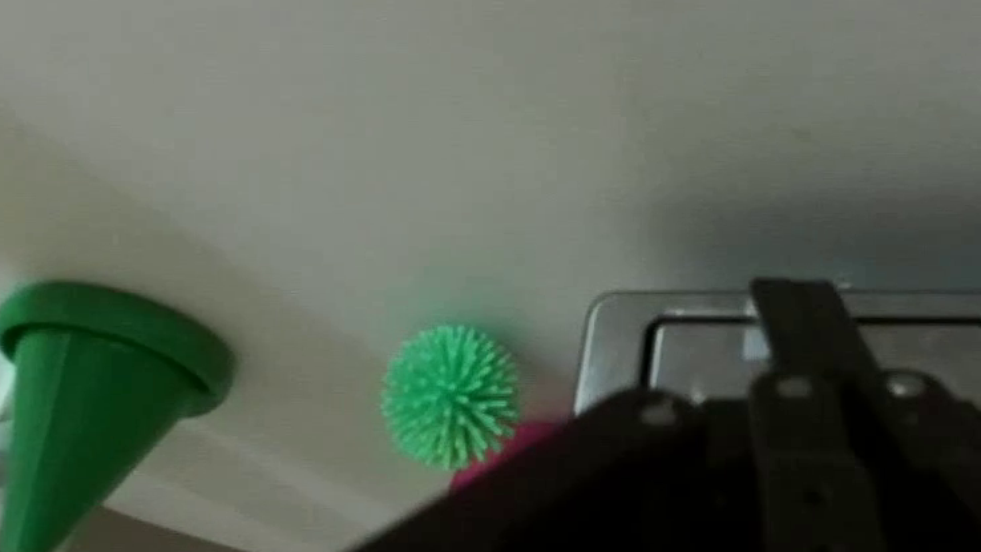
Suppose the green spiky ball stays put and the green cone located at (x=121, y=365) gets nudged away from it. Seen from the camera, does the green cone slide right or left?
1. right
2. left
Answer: 2
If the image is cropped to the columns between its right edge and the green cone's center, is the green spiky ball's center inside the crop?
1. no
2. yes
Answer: 2
